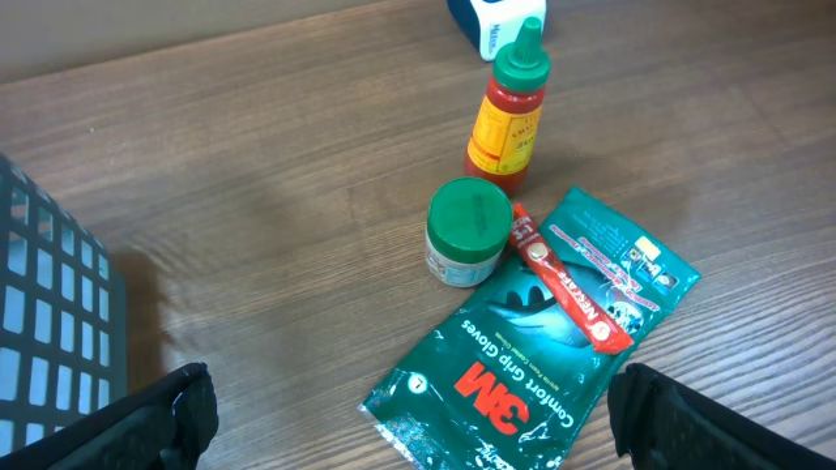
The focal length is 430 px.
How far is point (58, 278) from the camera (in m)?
0.277
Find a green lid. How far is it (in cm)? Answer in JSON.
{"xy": [468, 219], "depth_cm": 32.5}
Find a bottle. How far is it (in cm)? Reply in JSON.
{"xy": [498, 157], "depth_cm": 36.8}
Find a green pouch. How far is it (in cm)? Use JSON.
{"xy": [483, 402], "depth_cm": 32.6}
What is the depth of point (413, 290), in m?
0.387
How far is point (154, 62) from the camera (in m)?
0.521
